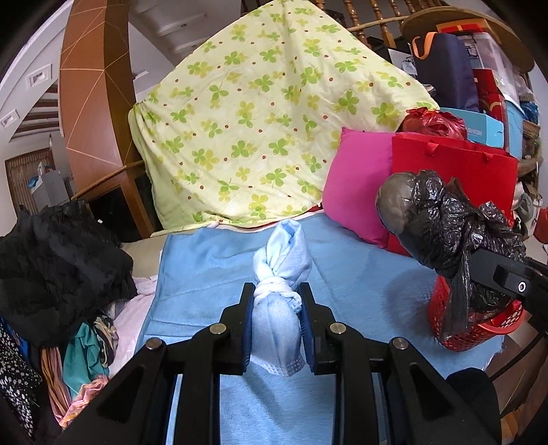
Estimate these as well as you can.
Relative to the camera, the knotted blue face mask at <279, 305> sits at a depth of 9.4 cm.
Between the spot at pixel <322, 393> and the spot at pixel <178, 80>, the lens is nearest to the spot at pixel <322, 393>.
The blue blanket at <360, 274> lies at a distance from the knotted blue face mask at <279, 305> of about 46.6 cm.
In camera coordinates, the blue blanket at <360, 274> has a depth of 49.9 cm.
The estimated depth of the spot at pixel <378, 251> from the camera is 56.0 cm.
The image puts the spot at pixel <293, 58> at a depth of 74.8 cm.
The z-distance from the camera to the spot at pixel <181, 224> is 108.2 cm.
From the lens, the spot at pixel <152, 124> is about 87.1 cm away.
